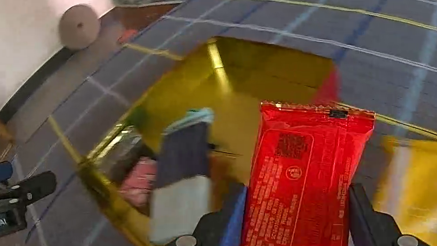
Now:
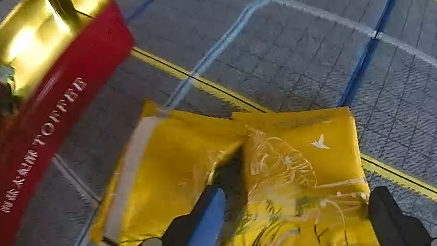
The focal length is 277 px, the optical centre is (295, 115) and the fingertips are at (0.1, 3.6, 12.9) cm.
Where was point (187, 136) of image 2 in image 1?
[435, 154]
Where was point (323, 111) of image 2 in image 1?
out of view
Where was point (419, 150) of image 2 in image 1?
out of view
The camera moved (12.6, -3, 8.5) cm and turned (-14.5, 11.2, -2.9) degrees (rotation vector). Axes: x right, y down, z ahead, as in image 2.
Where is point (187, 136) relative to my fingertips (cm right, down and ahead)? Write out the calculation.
In image 1: (435, 154)
Lens distortion: too large to triangulate
Depth ≈ 13.5 cm
Right of the camera ≈ -5.6 cm
Down from the camera ≈ 1.0 cm
From the fingertips = (right, down, depth) - fingertips = (-5.6, 1.0, 13.5) - (0.1, 3.6, 12.9) = (-5.7, -2.6, 0.6) cm
Between the fingers? no
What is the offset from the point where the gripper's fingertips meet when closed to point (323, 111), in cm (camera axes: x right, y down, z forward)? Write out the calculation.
In image 1: out of view, so can't triangulate
Depth ≈ 16.6 cm
Right of the camera = (x - centre x) · depth / focal length = (323 - 295) · 16.6 / 277 = 1.7 cm
Down from the camera = (y - centre y) · depth / focal length = (111 - 115) · 16.6 / 277 = -0.2 cm
From the fingertips = (right, down, depth) - fingertips = (1.7, -0.2, 16.6) - (0.1, 3.6, 12.9) = (1.6, -3.8, 3.7) cm
Between the fingers? no
